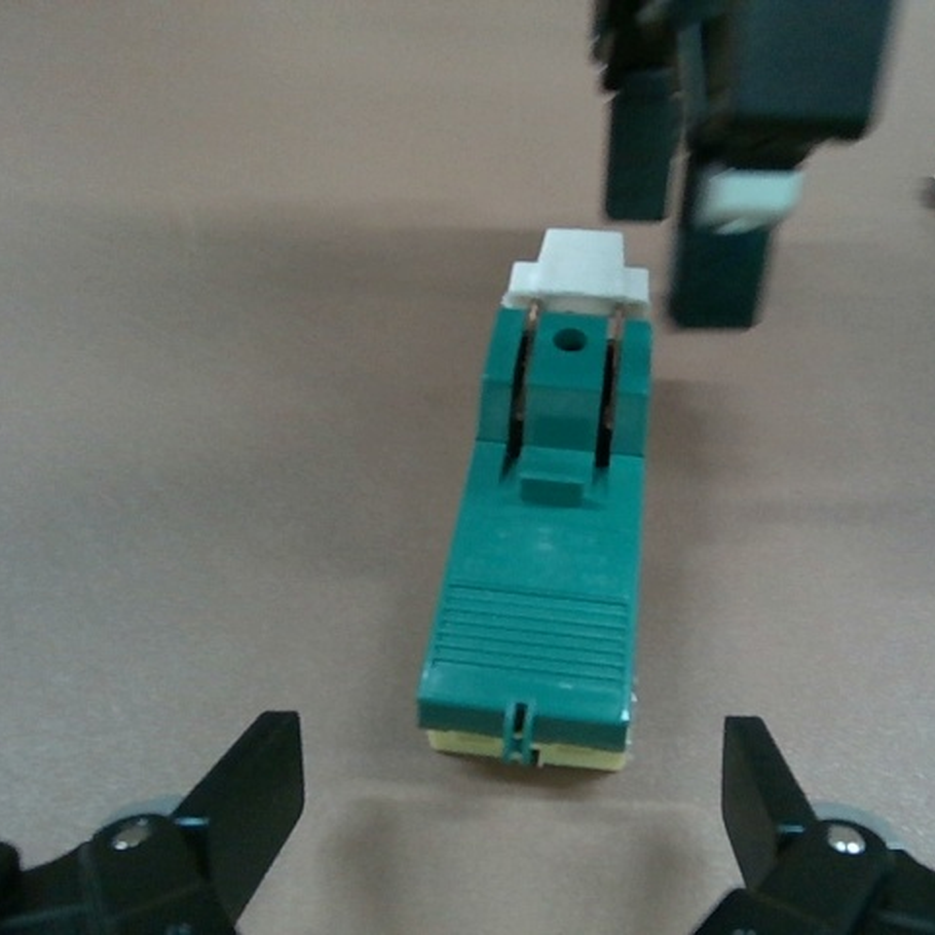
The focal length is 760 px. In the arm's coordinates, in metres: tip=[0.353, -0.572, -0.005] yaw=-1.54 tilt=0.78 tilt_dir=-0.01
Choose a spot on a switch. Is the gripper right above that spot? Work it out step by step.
Switch: at (538, 528)
Spot straight below the gripper: (511, 761)
Error right in the picture ~ 0.005 m
Error up in the picture ~ 0.044 m
Picture right, in the arm's axes = (cos(yaw), sin(yaw)) = (cos(-1.54), sin(-1.54)) = (0.031, -1.000)
Picture up, in the arm's axes = (-sin(yaw), cos(yaw)) = (1.000, 0.031)
Move = error right * picture right + error up * picture up = 0.005 * (0.031, -1.000) + 0.044 * (1.000, 0.031) = (0.044, -0.004) m
New position = tip + move = (0.353, -0.572) + (0.044, -0.004) = (0.397, -0.576) m
Length of the move = sqrt(0.044**2 + (-0.004)**2) = 0.044 m
Lined up (within 0.02 m)? 0.044 >= 0.02, so no
